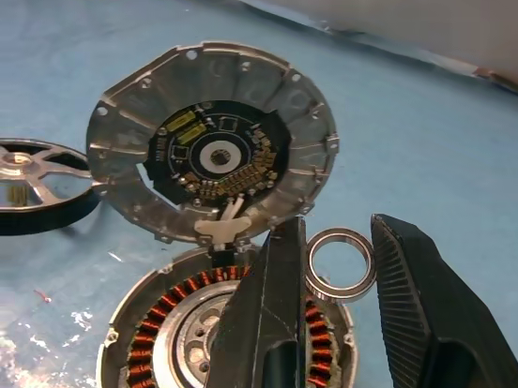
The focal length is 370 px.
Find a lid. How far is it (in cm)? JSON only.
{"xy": [213, 144], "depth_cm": 14.5}
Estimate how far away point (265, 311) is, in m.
0.066
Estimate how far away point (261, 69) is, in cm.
12.5
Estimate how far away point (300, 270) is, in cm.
7.5
